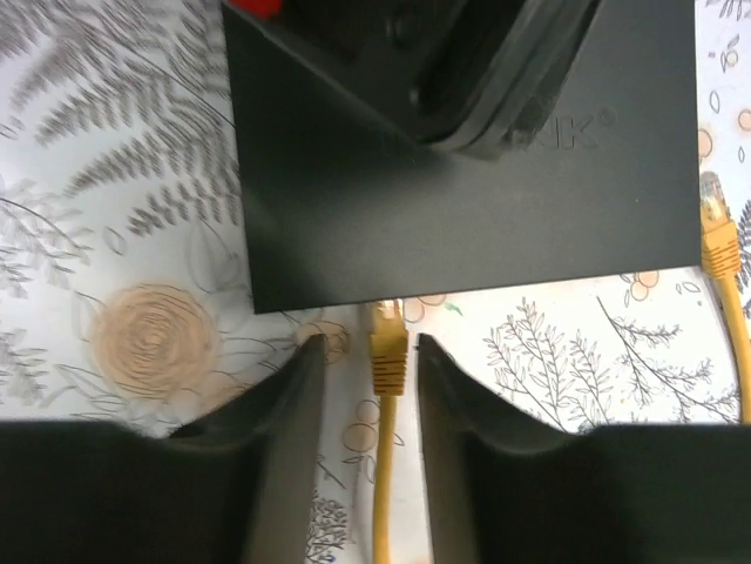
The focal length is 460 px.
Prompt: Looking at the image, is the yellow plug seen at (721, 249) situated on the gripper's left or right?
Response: Right.

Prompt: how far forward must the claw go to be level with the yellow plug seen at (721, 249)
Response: 4.8 centimeters.

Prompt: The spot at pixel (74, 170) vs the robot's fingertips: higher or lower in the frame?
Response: Higher.

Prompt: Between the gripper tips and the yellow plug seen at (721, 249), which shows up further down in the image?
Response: The gripper tips.

